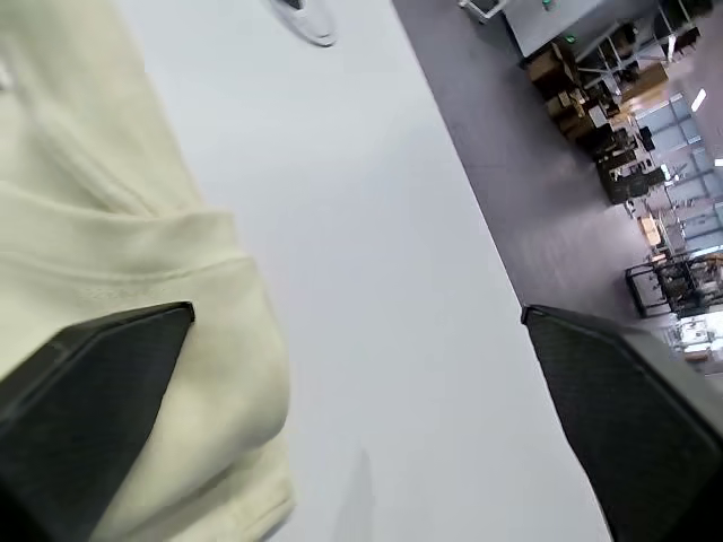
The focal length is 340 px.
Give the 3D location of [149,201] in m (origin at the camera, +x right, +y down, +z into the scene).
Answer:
(-0.069, -0.029, 0.113)

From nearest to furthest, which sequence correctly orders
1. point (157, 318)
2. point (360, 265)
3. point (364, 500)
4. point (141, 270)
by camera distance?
point (157, 318) → point (141, 270) → point (364, 500) → point (360, 265)

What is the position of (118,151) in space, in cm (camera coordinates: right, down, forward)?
(-8.0, -4.5, 11.2)

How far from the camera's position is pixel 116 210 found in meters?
0.106

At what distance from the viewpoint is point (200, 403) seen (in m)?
0.097

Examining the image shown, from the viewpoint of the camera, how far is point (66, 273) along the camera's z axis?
9.4 centimetres

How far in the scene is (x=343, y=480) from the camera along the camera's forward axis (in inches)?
5.45

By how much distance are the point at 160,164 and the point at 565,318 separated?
0.443 ft

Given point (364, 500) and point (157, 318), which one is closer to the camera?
point (157, 318)

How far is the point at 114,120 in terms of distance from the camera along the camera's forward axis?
0.115m

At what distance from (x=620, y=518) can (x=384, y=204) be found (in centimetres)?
18.7

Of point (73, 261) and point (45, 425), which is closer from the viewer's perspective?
point (45, 425)

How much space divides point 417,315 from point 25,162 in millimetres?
179

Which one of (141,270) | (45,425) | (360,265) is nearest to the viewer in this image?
(45,425)

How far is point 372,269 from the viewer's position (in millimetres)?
191

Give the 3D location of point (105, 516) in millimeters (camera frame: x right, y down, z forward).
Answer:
(-57, 50, 75)

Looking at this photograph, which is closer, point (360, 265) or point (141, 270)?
point (141, 270)

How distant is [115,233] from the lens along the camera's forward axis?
0.336 feet

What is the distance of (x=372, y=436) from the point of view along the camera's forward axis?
15.6 cm

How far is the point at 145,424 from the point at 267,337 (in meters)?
0.044

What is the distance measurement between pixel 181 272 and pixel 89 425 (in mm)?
59

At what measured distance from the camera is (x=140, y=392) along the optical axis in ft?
0.248

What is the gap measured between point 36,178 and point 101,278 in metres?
0.033
